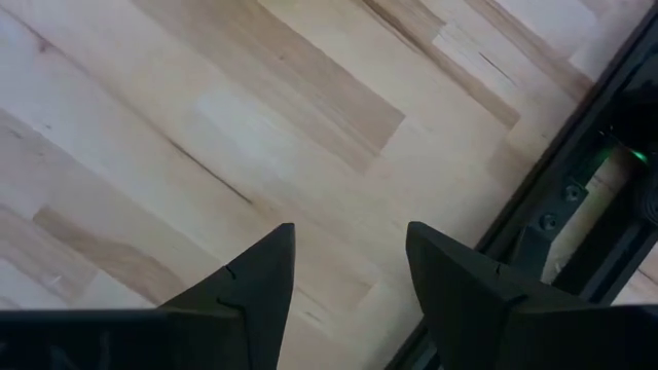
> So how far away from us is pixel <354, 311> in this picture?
20.3 centimetres
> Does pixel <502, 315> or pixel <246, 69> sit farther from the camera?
pixel <246, 69>
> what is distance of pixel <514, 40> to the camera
20.0 centimetres
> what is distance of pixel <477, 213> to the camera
20.4 centimetres
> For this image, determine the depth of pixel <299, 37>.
19.3 centimetres
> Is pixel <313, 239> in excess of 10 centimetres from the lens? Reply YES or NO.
YES
